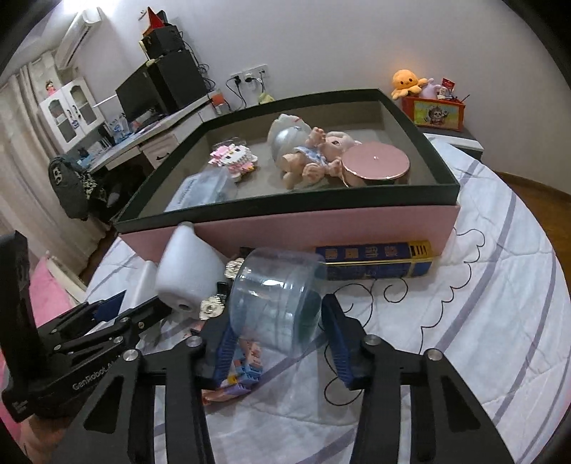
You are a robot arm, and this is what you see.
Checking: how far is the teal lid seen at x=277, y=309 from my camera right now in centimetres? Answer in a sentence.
The distance from the camera to the teal lid seen at x=277, y=309 is 8.8 centimetres.
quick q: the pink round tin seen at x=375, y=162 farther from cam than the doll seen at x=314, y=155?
No
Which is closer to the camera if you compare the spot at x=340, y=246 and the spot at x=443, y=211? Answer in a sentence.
Between the spot at x=340, y=246 and the spot at x=443, y=211, the one that comes first in depth is the spot at x=443, y=211.
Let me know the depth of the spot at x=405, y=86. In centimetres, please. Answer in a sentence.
From where the picture was taken, the spot at x=405, y=86 is about 71.8 centimetres away.
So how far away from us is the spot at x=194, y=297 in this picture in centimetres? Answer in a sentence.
The camera sees the spot at x=194, y=297 at a depth of 11.8 centimetres.
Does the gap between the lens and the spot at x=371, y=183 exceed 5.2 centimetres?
Yes
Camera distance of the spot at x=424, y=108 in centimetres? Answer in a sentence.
The spot at x=424, y=108 lies at roughly 73.4 centimetres from the camera.
